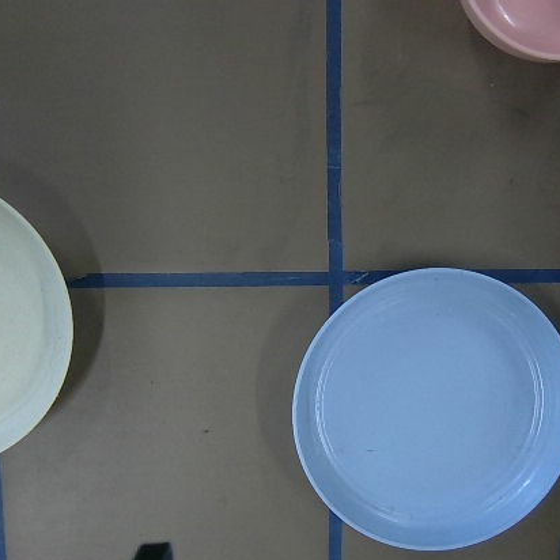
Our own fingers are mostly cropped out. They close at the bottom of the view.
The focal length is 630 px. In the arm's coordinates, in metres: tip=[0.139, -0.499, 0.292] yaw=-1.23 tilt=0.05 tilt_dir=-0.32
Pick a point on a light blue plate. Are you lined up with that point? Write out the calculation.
Light blue plate: pixel (435, 409)
Going straight down, the gripper lands at: (321, 387)
Offset right in the picture ≈ 0.084 m
Offset up in the picture ≈ -0.019 m
Picture right, in the arm's axes = (cos(yaw), sin(yaw)) = (cos(-1.23), sin(-1.23)) = (0.334, -0.942)
Picture up, in the arm's axes = (-sin(yaw), cos(yaw)) = (0.942, 0.334)
Move = offset right · picture right + offset up · picture up = 0.084 · (0.334, -0.942) + (-0.019) · (0.942, 0.334) = (0.010, -0.085) m
Target = tip + move = (0.139, -0.499) + (0.010, -0.085) = (0.149, -0.584) m
Distance to move = √(0.010² + (-0.085)²) = 0.086 m
Lined up (within 0.02 m)? 0.086 ≥ 0.02, so no
